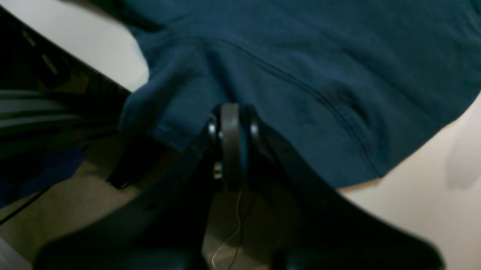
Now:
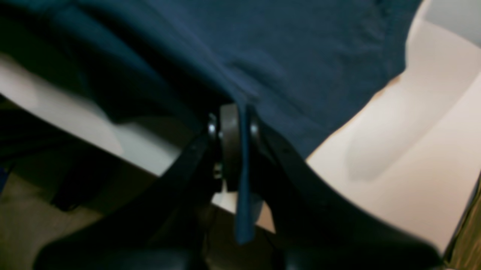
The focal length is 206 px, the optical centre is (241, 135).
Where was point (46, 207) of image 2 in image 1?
[102, 184]
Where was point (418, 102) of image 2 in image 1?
out of view
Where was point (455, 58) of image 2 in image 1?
out of view
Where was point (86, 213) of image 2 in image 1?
[134, 193]
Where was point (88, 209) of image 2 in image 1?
[137, 189]
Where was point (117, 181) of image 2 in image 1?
[163, 165]
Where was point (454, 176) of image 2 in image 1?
out of view
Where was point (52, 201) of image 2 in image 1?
[107, 179]
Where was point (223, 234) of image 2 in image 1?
[257, 226]
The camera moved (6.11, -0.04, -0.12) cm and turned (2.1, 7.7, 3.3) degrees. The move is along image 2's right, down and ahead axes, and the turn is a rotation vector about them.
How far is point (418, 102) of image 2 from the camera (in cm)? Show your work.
Match in image 1: out of view, so can't triangulate
Depth by eye ≈ 24.6 cm
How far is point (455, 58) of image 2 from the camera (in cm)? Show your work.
Match in image 1: out of view, so can't triangulate
Depth by eye ≈ 24.9 cm
